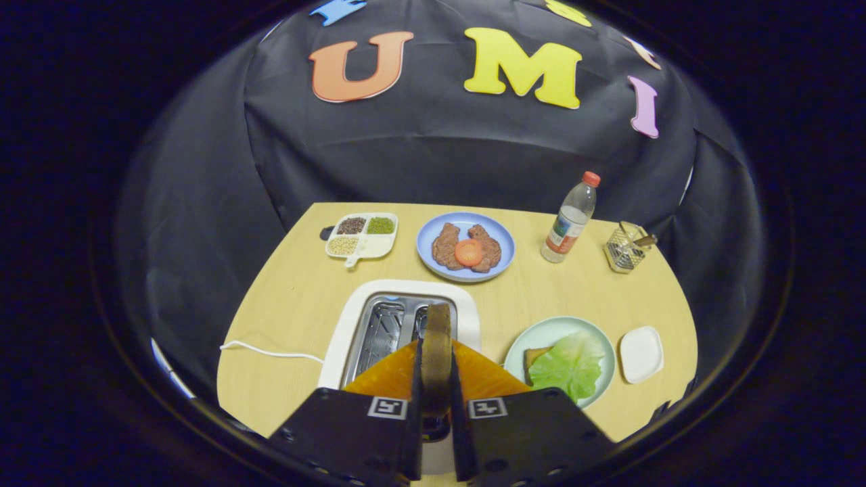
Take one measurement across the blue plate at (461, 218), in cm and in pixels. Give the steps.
Actual size ≈ 20.6 cm
Edge pixels: (417, 247), (514, 247)
Apparent size = 514 - 417 = 97 px
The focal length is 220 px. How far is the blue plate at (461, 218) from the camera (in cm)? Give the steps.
Depth = focal length · actual size / apparent size = 220 · 20.6 / 97 = 46.7 cm
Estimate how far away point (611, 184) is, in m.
0.60
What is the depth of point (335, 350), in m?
0.14
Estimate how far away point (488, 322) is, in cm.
33.4
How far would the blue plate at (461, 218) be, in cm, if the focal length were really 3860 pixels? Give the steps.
Depth = focal length · actual size / apparent size = 3860 · 20.6 / 97 = 819.8 cm
